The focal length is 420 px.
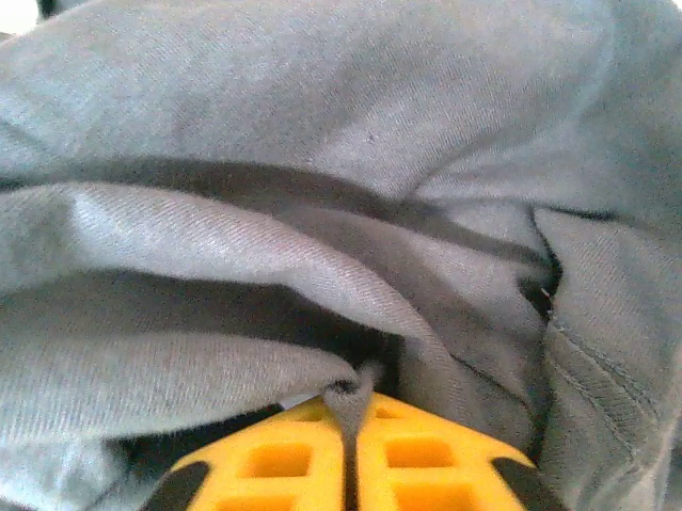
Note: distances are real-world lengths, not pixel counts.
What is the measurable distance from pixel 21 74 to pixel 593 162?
5.13 inches

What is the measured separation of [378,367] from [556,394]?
4.2 centimetres

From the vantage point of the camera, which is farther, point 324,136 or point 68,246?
point 324,136

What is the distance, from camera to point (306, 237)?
0.277 ft

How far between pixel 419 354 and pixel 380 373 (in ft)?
0.041

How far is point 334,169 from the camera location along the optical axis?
0.101 meters

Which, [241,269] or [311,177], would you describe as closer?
[241,269]

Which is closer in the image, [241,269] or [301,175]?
[241,269]

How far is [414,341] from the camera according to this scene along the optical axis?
0.089 meters

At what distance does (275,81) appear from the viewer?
87 millimetres

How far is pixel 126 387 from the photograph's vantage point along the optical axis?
66 mm

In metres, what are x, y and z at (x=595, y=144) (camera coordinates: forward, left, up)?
(0.107, -0.066, 0.029)

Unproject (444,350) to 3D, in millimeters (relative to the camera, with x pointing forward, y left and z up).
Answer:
(92, -23, -21)

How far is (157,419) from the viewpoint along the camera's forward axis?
0.066 metres

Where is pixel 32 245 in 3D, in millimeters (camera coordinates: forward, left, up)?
(73, 55, 2)

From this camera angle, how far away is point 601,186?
0.349ft

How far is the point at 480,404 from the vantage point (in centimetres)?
10.0

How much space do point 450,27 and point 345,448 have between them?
90 millimetres

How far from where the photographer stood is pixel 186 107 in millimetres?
86

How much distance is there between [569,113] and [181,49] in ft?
0.306

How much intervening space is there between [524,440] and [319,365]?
0.057 m
